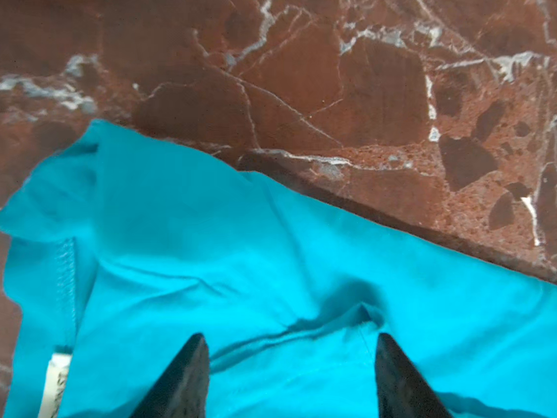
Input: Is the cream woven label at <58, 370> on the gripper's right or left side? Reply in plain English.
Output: Relative to the end effector, the cream woven label at <58, 370> falls on the left.
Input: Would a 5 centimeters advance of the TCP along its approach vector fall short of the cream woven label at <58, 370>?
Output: No.
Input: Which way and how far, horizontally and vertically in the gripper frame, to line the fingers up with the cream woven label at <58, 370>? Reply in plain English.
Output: In the gripper frame, pointing the fingers straight at the cream woven label at <58, 370> calls for a shift of 9.3 centimeters to the left and 4.1 centimeters down.
